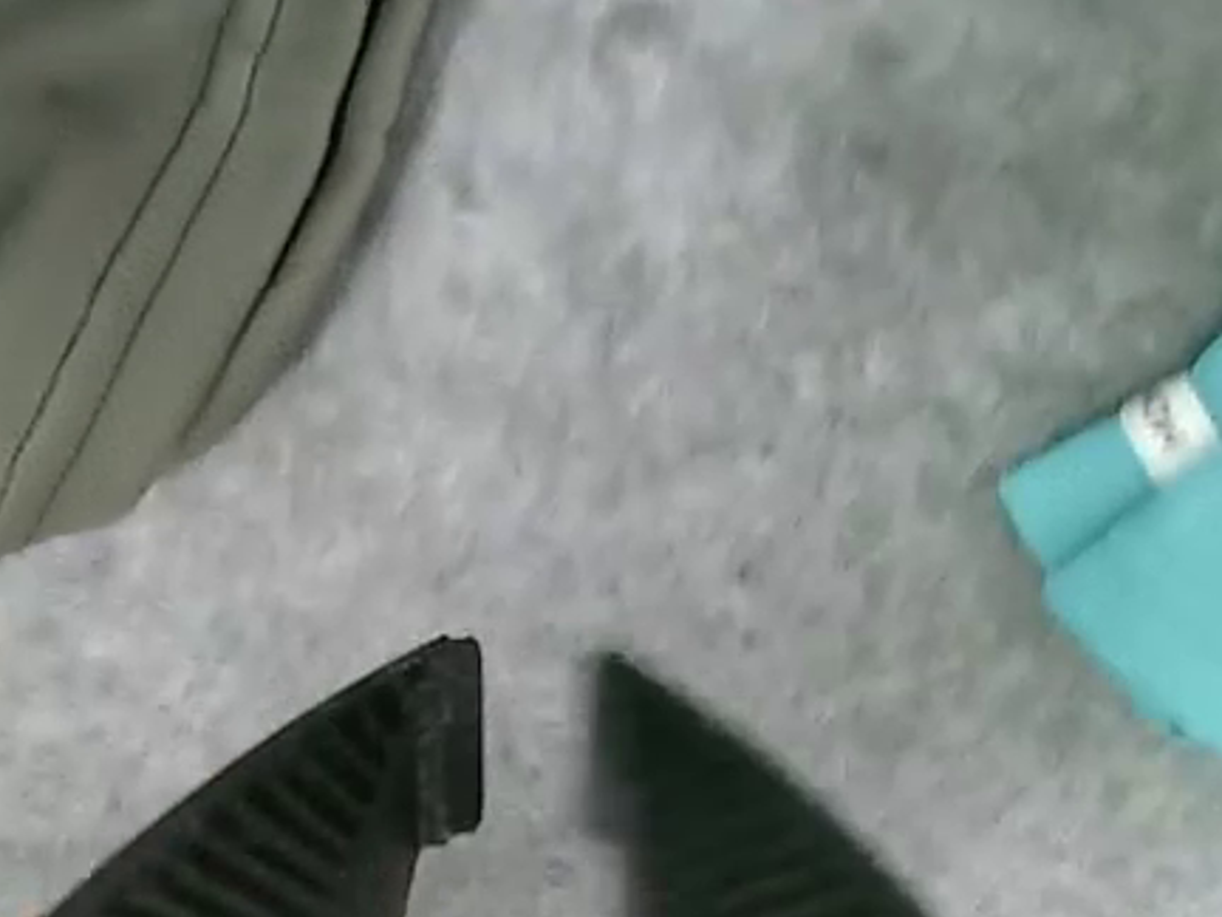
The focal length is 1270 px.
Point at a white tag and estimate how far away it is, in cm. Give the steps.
Pixel: (1169, 425)
Opposite edges: (1149, 392), (1191, 466)
Span in the image = sqrt((1191 - 1149)^2 + (466 - 392)^2) = 85 px
Physical span ≈ 1.2 cm
Depth = focal length * physical span / span in the image = 1270 * 1.2 / 85 = 17.9 cm
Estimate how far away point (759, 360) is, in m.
0.181
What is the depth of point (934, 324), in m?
0.177
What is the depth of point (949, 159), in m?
0.167
